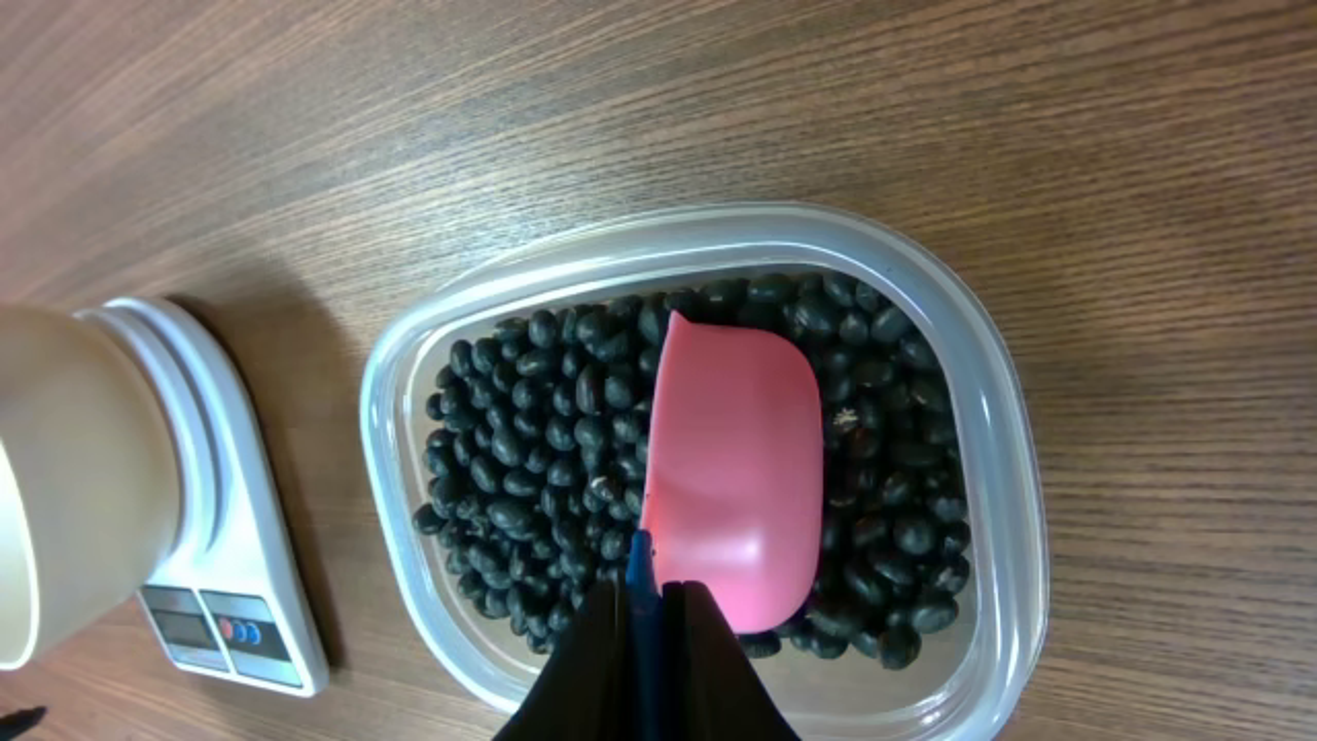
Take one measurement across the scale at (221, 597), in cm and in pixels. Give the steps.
Physical size ≈ 21.6 cm
Edges: (136, 298), (248, 683)
Size in the image = sqrt((248 - 136)^2 + (683 - 298)^2) = 401 px
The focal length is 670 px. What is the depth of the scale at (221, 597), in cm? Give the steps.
Depth = focal length * physical size / size in the image = 670 * 21.6 / 401 = 36.1 cm
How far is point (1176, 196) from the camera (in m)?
0.15
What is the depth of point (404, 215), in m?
0.26
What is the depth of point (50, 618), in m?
0.26
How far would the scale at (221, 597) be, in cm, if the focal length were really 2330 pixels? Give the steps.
Depth = focal length * physical size / size in the image = 2330 * 21.6 / 401 = 125.5 cm
